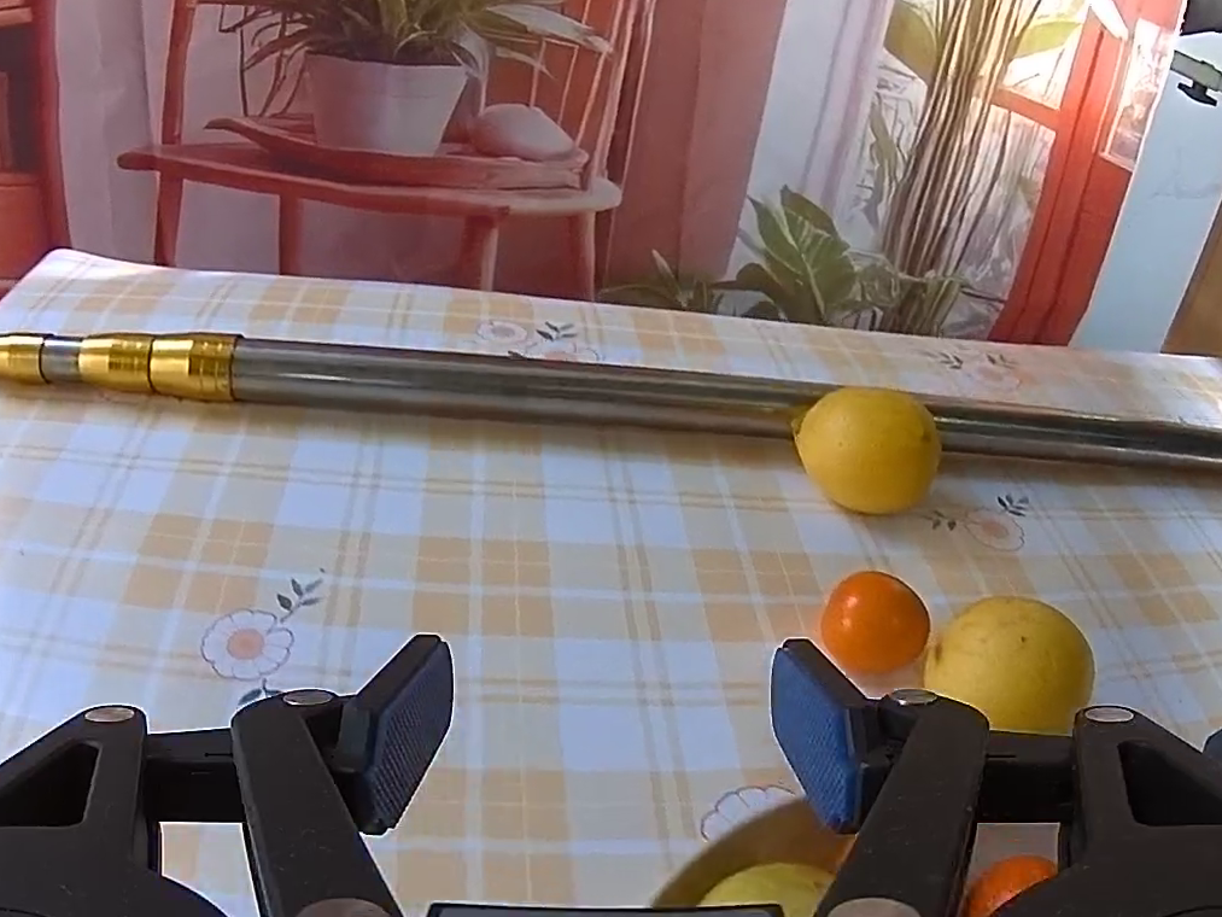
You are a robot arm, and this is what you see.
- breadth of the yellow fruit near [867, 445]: 6.2 cm
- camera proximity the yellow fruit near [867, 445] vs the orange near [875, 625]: the orange
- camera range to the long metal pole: 37.2 cm
